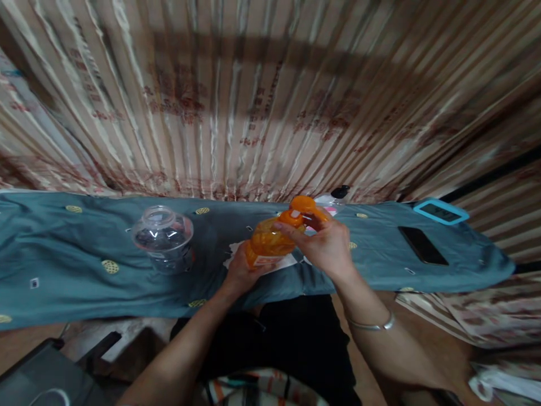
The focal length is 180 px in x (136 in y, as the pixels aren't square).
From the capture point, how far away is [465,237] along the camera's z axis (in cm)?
72.6

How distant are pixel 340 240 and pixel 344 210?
1.536ft

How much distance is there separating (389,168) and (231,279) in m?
1.19

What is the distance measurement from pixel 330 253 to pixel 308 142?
732mm

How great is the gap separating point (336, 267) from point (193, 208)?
1.379ft

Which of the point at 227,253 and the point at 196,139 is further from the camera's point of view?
the point at 196,139

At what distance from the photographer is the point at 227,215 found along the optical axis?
1.674ft

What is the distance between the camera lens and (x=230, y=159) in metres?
0.83

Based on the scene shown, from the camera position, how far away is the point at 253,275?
0.35 metres

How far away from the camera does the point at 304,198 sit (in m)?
0.23

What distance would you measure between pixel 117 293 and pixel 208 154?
0.72 meters

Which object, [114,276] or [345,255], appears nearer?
[345,255]

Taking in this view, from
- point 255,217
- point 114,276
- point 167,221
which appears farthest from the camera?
point 255,217

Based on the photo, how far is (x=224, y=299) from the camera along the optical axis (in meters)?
0.30

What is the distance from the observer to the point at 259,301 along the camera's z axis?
0.38 metres

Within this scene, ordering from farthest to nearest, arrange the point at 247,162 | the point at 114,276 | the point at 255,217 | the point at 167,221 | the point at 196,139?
the point at 247,162
the point at 196,139
the point at 255,217
the point at 114,276
the point at 167,221

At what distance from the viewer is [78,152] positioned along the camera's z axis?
0.73 meters

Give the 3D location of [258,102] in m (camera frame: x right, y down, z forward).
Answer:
(-0.045, -0.461, 0.640)

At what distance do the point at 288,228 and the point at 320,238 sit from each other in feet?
0.14

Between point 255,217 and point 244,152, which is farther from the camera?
point 244,152

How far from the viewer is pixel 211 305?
0.948ft

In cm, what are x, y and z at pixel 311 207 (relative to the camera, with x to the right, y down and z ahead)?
(4.9, 0.8, 22.8)

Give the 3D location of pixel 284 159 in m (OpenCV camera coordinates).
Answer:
(0.064, -0.277, 0.890)
